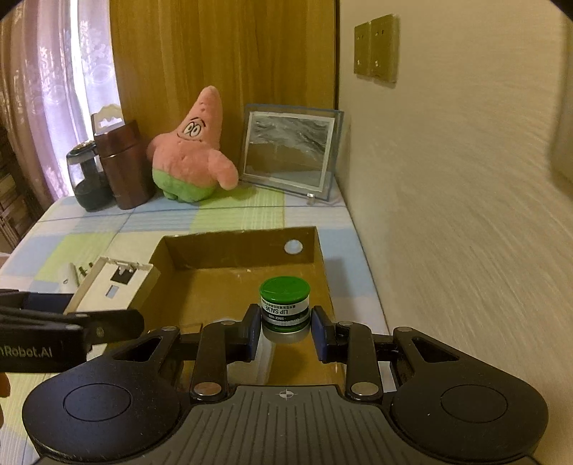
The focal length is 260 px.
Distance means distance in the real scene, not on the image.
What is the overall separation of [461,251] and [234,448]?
0.610 ft

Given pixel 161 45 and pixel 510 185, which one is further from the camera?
pixel 161 45

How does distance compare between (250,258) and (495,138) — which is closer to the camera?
(495,138)

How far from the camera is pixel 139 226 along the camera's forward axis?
0.496 m

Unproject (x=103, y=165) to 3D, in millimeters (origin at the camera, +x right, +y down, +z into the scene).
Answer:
(-418, -189, 492)

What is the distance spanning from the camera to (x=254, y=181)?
57.1 cm

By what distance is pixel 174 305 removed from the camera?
335 millimetres

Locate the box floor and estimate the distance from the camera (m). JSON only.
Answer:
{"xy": [222, 289], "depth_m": 0.357}

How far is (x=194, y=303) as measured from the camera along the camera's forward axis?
0.339 meters

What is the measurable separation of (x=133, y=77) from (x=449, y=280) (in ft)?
2.273

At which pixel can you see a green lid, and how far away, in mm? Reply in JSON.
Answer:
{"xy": [284, 288], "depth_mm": 140}

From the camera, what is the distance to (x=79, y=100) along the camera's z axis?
3.593 ft

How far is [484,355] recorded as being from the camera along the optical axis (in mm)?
126

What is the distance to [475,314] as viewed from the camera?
141mm

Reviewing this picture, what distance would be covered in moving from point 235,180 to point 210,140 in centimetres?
10.5

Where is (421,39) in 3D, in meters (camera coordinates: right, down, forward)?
(0.122, -0.187, 0.160)

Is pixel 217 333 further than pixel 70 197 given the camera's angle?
No

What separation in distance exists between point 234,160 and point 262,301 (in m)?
0.522

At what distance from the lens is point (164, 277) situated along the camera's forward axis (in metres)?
0.344
